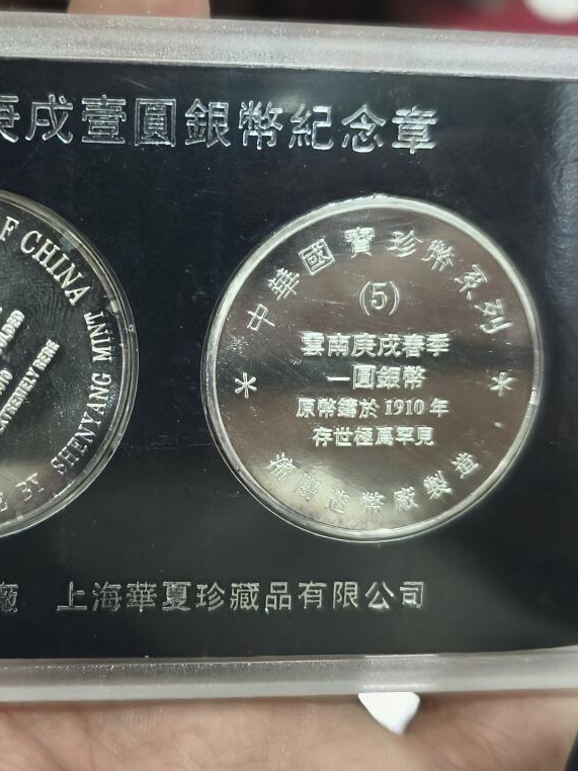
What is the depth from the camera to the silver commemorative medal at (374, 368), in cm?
10.8
